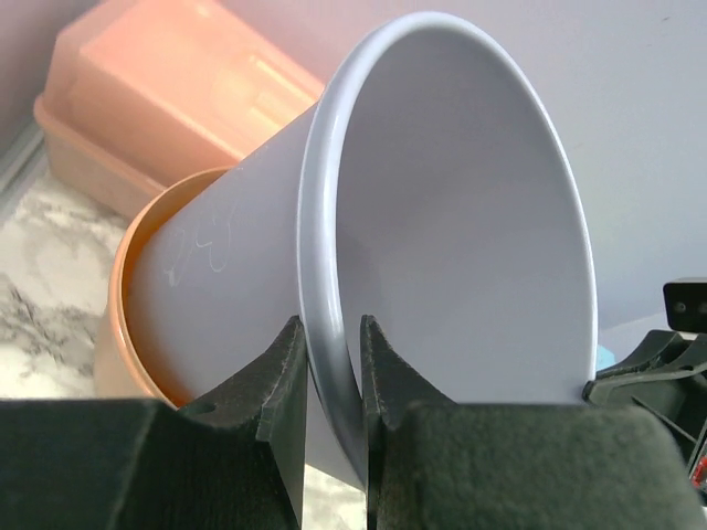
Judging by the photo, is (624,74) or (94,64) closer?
(94,64)

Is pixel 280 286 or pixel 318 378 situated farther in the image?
pixel 280 286

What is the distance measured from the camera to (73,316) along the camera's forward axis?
0.472 m

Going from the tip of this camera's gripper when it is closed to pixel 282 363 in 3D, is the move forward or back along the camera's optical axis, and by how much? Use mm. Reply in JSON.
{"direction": "back", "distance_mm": 51}

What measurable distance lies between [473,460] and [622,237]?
34.50 inches

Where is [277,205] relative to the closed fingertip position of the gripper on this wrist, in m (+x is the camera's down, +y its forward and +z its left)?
(-0.043, 0.014, 0.023)

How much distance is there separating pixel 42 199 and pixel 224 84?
0.852 ft

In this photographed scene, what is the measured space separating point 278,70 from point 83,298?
34.4cm

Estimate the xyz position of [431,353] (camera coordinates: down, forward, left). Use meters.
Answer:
(0.060, 0.310, -0.053)

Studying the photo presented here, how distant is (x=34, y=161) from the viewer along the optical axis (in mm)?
518

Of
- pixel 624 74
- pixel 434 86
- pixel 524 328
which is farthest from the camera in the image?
pixel 624 74

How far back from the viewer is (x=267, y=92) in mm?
482

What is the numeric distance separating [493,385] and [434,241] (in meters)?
0.113

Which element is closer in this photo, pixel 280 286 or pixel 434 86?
pixel 280 286

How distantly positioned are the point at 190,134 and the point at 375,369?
0.389 metres

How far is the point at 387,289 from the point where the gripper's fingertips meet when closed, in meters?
0.187

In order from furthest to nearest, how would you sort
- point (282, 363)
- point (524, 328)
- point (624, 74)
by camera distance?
point (624, 74) → point (524, 328) → point (282, 363)

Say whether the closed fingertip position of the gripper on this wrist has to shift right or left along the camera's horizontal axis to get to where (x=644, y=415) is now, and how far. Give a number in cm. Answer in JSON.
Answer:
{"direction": "right", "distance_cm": 2.9}

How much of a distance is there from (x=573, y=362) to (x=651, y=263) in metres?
0.694

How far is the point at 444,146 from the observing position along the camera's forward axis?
0.971 ft

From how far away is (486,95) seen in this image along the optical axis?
263 mm

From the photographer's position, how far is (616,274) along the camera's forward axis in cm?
85.6

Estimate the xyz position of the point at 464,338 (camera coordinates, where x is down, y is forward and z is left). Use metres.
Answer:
(0.048, 0.308, -0.076)

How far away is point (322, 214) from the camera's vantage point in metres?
0.128

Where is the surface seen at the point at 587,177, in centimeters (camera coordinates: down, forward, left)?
(-14.5, 66.9, -35.8)

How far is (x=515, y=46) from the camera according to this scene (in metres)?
0.521

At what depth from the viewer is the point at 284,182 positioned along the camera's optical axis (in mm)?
164
